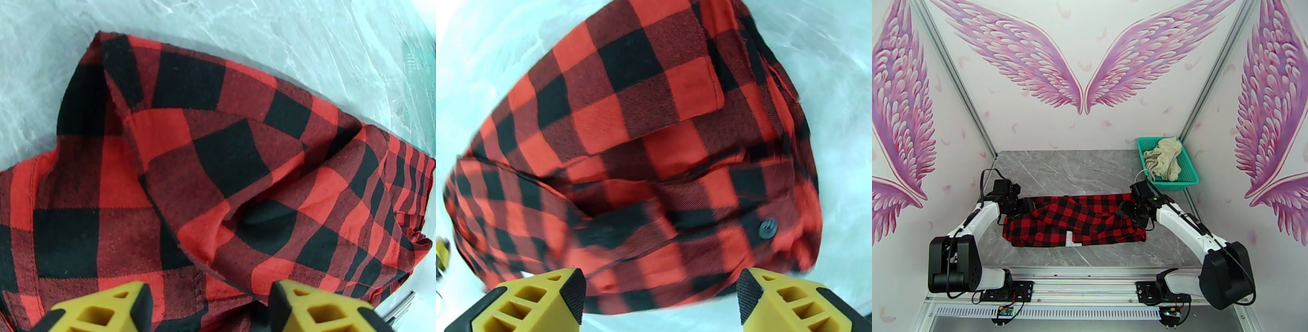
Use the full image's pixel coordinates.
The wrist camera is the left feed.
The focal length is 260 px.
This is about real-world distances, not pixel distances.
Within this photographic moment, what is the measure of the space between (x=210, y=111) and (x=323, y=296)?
0.345 feet

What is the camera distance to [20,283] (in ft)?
0.29

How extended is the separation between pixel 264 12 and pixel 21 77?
173mm

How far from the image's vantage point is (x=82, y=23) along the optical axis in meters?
0.12

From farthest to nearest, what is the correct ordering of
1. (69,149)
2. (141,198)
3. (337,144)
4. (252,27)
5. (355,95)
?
(355,95) → (337,144) → (252,27) → (141,198) → (69,149)

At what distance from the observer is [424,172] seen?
34.7cm

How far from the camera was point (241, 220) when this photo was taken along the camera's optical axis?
16.1cm

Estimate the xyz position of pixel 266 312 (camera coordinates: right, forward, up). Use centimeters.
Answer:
(4.0, 18.2, -11.9)

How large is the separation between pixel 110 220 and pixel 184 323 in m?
0.09

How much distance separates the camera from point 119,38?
4.30 inches

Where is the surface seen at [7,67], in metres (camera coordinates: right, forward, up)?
(-0.119, 0.098, 0.056)

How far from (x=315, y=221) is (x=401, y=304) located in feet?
2.12

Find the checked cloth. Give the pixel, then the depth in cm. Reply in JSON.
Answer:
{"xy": [219, 174], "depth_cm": 14.3}

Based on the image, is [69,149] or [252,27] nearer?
[69,149]

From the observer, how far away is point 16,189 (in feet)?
0.31

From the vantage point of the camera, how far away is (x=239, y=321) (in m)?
0.17

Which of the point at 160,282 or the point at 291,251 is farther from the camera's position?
the point at 291,251

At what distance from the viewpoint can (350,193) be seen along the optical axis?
0.650 feet
